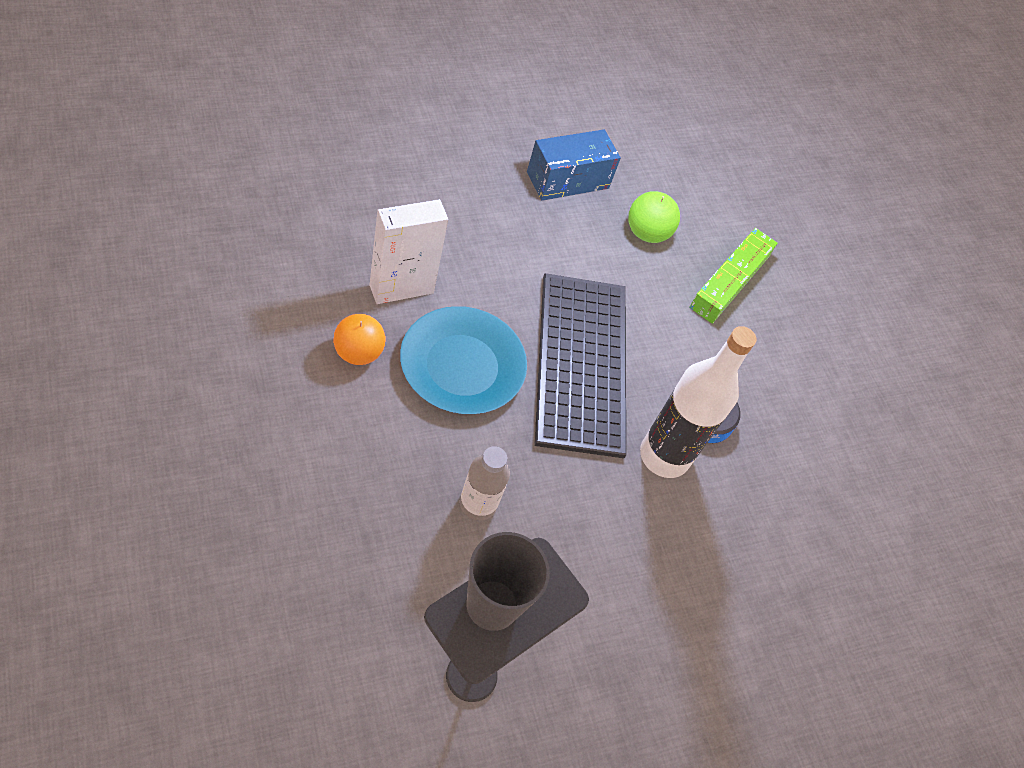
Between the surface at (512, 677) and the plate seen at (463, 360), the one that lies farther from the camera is the plate seen at (463, 360).
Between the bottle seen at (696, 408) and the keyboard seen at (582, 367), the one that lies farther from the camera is the keyboard.
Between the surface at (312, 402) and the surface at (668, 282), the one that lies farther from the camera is the surface at (668, 282).
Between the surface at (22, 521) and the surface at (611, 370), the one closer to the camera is the surface at (22, 521).
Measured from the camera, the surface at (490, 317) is 1.49 m away.
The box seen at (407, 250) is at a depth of 1.40 m.
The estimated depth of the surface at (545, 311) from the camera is 1.52 m.
